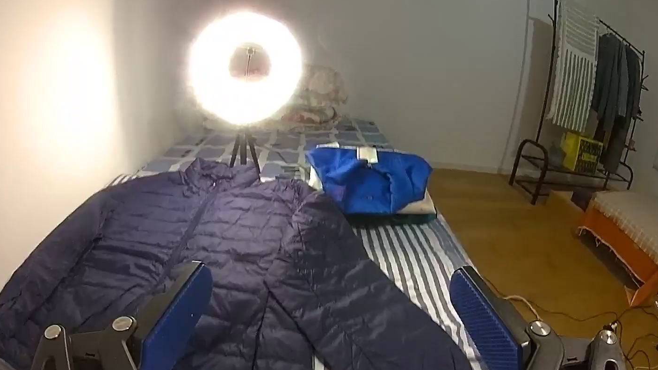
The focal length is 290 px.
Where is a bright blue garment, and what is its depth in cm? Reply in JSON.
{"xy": [361, 187], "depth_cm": 68.1}
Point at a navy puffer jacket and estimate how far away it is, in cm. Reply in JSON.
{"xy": [299, 286], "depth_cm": 44.4}
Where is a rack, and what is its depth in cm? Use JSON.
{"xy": [538, 187], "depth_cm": 166.5}
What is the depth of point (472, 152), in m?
2.16
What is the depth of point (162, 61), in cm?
113.8
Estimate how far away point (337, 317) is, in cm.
39.2
